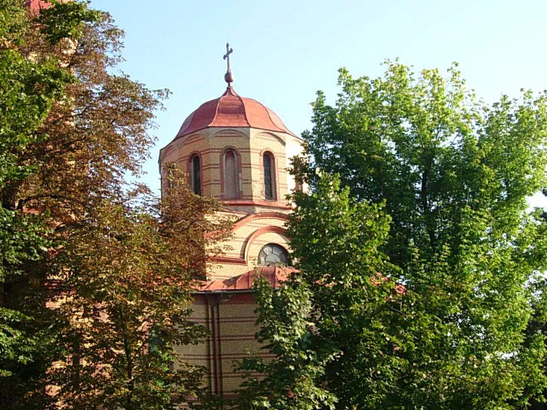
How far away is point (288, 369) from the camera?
12.7 metres

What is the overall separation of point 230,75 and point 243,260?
29.7 ft

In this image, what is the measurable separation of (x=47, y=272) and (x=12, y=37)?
15.2 ft

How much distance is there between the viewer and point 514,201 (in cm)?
1856

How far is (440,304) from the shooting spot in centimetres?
1478

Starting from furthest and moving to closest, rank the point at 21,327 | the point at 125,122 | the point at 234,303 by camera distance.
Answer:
the point at 234,303 > the point at 125,122 > the point at 21,327

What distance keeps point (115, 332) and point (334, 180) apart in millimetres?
5259

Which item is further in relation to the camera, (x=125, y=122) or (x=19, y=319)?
(x=125, y=122)

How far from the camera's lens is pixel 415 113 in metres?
18.9

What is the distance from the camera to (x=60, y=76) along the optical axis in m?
12.1

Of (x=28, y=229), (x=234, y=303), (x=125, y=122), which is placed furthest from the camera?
(x=234, y=303)

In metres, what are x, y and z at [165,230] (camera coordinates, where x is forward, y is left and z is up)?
(17.47, 2.53, -0.60)

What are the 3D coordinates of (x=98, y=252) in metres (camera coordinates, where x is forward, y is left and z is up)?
(13.26, 3.11, -0.85)

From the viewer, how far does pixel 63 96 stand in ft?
45.2

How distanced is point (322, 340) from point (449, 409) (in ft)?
10.1

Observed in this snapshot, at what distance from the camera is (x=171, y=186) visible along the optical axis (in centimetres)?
2024

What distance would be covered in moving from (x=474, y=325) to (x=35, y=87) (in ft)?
34.2

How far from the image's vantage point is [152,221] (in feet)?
50.7

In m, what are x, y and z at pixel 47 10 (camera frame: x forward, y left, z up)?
(12.71, 3.83, 3.30)

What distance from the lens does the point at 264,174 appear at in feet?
92.9

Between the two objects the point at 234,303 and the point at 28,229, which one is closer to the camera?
the point at 28,229

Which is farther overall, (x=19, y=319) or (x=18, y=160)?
(x=18, y=160)

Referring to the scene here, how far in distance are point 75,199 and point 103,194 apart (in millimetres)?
875
